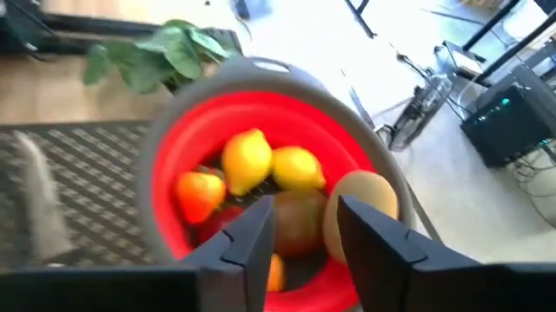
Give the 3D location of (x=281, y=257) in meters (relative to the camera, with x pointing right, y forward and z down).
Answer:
(-0.002, 0.219, 0.080)

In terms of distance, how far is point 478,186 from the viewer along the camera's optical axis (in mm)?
2097

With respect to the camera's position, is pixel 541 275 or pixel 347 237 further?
pixel 347 237

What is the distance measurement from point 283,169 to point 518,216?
8.460 feet

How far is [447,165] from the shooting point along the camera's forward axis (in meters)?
2.098

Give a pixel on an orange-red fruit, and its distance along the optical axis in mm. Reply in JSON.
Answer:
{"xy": [198, 192], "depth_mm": 196}

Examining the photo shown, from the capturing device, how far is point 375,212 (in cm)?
8.7

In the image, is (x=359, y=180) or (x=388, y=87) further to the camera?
(x=388, y=87)

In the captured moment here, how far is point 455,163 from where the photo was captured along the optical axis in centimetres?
215.3

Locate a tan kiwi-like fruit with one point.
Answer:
(365, 198)

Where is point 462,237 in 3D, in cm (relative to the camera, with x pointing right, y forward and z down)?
(113.2, 177.0, 51.5)

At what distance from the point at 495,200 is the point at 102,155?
2.559 m

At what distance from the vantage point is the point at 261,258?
0.077m

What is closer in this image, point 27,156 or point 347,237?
point 347,237

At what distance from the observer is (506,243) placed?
6.182 ft

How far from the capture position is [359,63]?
238.2 cm

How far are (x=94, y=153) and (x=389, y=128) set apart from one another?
6.320ft

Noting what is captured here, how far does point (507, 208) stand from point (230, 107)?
256.0cm

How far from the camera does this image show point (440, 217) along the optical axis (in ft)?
5.866
